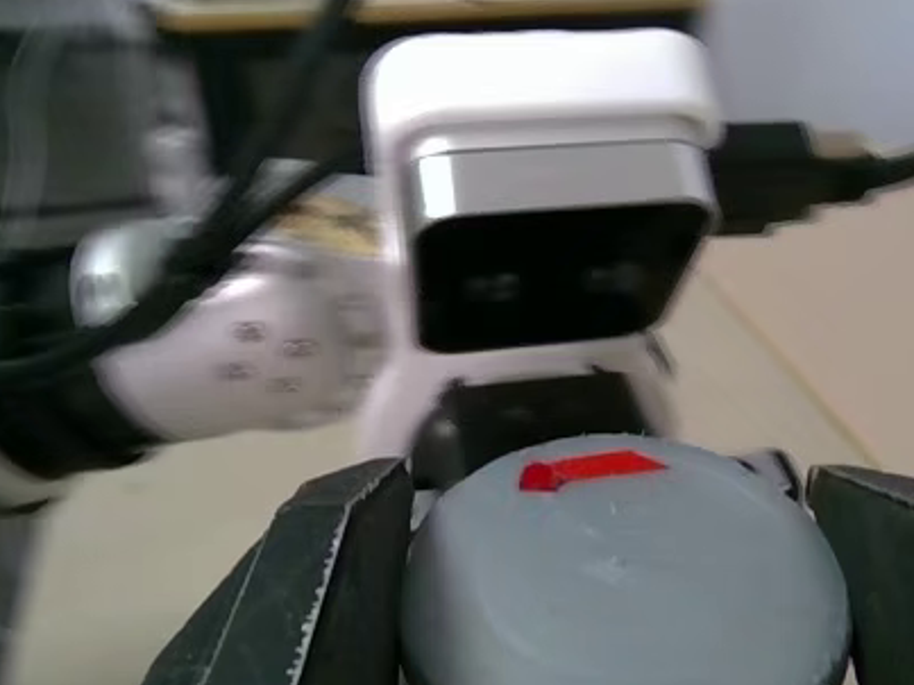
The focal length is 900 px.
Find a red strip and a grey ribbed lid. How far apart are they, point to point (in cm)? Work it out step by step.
Red strip: at (604, 466), depth ~ 10.8 cm
Grey ribbed lid: at (629, 638), depth ~ 8.6 cm
Gap across the image ~ 1.5 cm
Depth gap = 10.8 - 8.6 = 2.2 cm
Distance = sqrt(gap across the image**2 + depth gap**2) = sqrt(1.5**2 + 2.2**2) = 2.7 cm
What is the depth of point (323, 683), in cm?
6.5
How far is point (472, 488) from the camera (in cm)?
10.5
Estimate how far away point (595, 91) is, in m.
0.12
